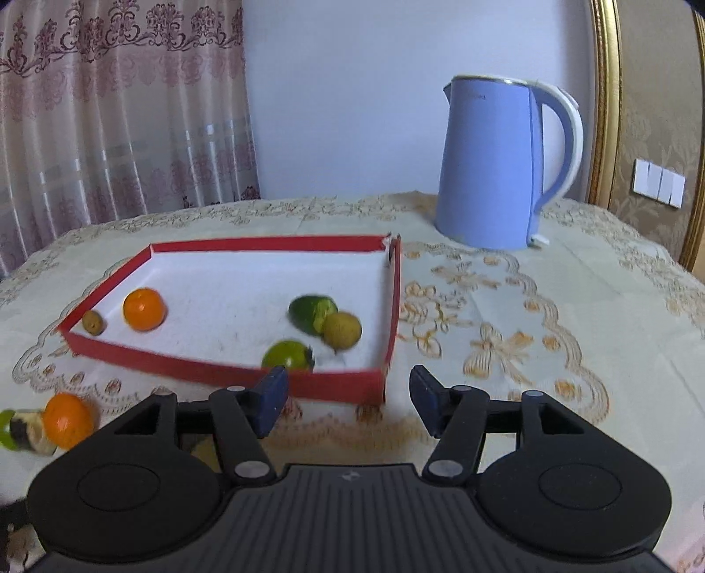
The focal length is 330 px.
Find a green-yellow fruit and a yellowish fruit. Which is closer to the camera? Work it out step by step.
Green-yellow fruit: pixel (289, 355), depth ≈ 20.2 cm
Yellowish fruit: pixel (343, 331), depth ≈ 23.3 cm
Comparison: 20.2 < 23.3
Answer: green-yellow fruit
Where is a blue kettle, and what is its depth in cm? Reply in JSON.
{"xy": [489, 162], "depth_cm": 35.3}
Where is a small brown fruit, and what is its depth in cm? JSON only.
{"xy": [93, 321], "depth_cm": 25.2}
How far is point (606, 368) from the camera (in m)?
0.20
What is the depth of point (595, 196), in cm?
64.0
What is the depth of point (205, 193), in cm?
114.2
